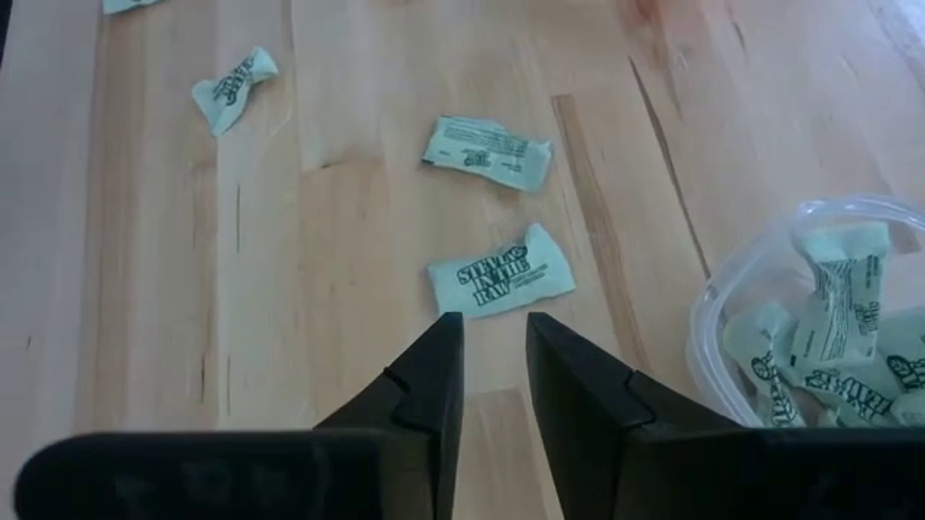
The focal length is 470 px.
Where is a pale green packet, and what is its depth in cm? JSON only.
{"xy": [473, 146], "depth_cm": 22.8}
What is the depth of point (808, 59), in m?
0.226
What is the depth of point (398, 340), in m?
0.208
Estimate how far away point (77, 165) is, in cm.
25.9
